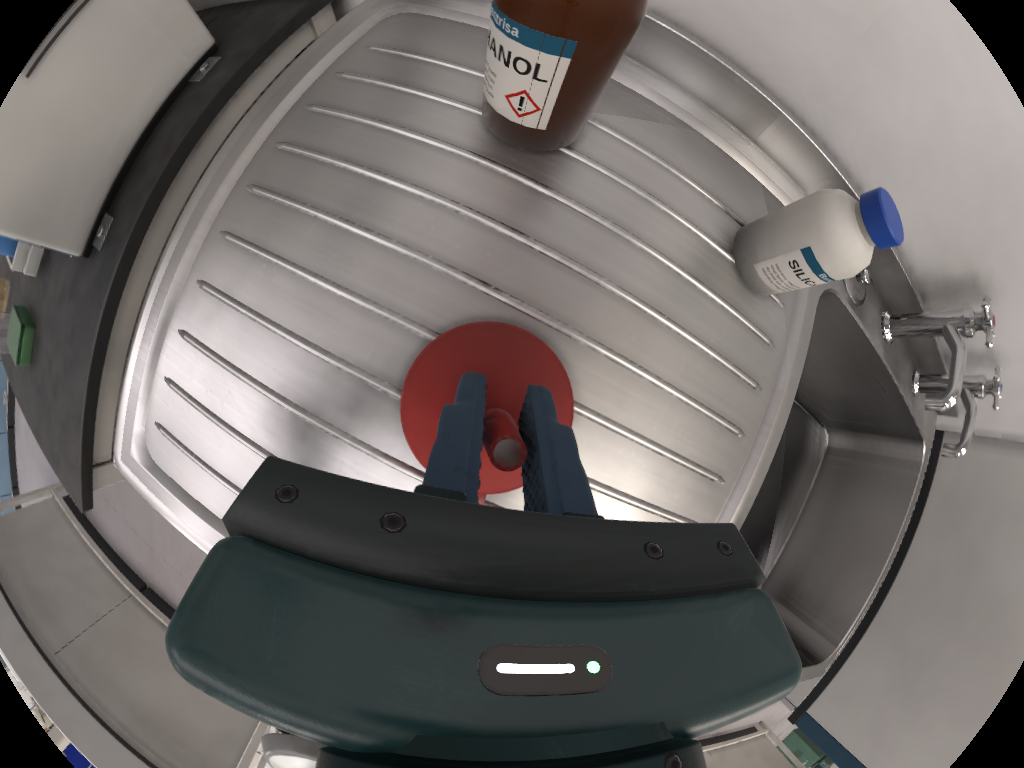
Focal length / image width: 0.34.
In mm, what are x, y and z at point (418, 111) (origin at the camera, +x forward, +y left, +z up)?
(218, 76, 221)

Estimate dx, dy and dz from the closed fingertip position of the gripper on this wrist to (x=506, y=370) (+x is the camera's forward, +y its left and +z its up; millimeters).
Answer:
(33, -1, 14)

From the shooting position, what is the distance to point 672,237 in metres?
0.246

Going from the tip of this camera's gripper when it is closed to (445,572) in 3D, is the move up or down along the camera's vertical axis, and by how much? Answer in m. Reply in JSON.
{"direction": "down", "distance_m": 0.023}

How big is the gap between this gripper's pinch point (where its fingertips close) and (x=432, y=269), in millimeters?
123

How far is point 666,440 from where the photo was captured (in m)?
0.252

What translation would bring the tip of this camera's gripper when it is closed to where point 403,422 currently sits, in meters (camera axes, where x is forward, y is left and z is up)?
(0.066, 0.066, -0.018)

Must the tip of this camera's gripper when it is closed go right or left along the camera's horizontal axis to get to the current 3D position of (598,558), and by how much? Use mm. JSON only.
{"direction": "right", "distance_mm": 20}

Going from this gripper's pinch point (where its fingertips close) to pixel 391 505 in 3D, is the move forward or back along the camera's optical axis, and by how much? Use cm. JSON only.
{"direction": "back", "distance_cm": 9.4}

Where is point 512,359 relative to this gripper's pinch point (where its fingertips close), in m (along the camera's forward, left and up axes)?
(0.043, -0.004, 0.020)

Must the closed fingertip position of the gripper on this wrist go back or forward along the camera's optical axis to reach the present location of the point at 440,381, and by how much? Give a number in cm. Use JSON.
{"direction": "forward", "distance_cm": 3.9}

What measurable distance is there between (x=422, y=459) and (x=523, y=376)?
0.088 m

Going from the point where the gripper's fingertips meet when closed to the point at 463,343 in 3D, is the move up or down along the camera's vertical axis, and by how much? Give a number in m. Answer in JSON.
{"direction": "up", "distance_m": 0.031}

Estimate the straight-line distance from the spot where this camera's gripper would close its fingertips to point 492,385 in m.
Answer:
0.022

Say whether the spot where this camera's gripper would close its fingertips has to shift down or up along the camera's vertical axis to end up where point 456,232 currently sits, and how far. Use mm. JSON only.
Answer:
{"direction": "up", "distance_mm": 112}

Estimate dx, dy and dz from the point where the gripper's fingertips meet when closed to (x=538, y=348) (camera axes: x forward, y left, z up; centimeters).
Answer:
(6.7, -2.1, 2.9)

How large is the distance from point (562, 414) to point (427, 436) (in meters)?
0.083

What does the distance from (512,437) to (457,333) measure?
123 mm

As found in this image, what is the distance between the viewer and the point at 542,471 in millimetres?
99

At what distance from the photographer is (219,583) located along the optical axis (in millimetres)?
32
